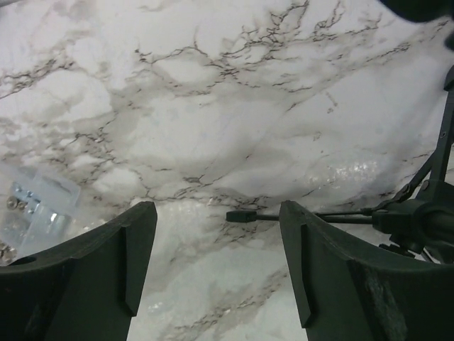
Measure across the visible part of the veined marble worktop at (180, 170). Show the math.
Physical span ≈ 30.5 cm
Edge pixels: (50, 170), (416, 170)
Apparent span = 416 − 50 = 366 px
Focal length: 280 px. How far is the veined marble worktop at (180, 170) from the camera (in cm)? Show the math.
Depth = focal length × physical span / apparent span = 280 × 30.5 / 366 = 23.3 cm
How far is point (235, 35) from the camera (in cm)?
22.7
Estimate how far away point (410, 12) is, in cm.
20.3
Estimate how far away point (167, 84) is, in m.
0.236
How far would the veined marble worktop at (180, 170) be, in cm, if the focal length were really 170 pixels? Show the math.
Depth = focal length × physical span / apparent span = 170 × 30.5 / 366 = 14.2 cm
